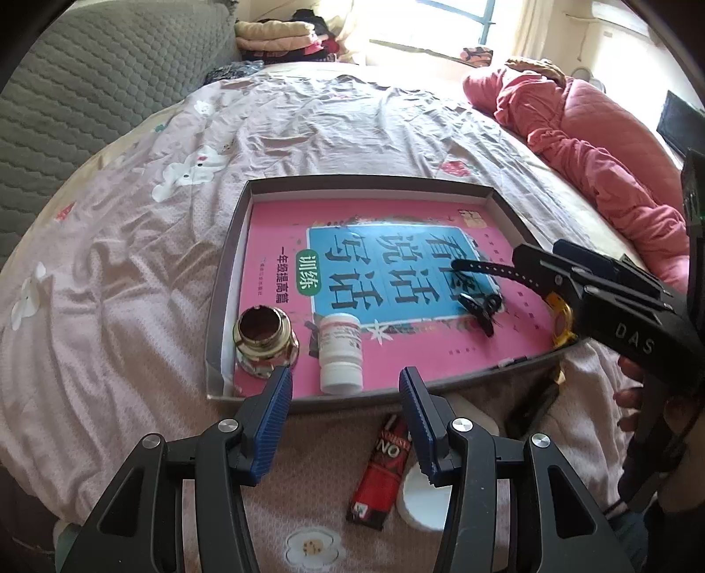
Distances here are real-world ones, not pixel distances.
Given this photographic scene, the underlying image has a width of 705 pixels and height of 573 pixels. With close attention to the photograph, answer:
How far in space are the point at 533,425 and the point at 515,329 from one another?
0.09 metres

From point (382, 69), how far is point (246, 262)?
1.43 meters

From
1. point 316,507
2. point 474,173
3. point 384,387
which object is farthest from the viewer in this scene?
point 474,173

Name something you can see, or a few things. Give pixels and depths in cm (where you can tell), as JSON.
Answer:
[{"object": "brass lamp socket", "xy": [263, 337], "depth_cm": 14.8}, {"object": "white lid", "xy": [419, 498], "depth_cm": 12.4}, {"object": "yellow tape measure", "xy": [561, 324], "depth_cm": 18.4}, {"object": "pink quilt", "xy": [595, 146]}, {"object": "pink book", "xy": [397, 362]}, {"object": "shallow grey box", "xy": [229, 247], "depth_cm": 20.2}]

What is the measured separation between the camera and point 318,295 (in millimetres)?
210

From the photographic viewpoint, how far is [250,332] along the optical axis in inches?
5.90

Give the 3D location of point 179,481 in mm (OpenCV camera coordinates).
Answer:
(-53, 56, 59)

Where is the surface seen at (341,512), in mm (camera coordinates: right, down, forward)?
(-4, 125, 127)

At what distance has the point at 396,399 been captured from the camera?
0.511ft

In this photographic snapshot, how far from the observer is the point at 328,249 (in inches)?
9.43

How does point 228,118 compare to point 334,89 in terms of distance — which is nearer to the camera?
point 228,118

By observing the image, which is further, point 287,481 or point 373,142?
point 373,142

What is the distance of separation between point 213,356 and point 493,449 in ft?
0.50

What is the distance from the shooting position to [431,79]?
100.9 centimetres

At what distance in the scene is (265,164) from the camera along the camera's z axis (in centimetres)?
34.6

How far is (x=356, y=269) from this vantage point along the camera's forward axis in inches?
8.97

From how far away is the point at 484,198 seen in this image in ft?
1.00

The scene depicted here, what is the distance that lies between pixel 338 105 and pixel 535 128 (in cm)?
59.9
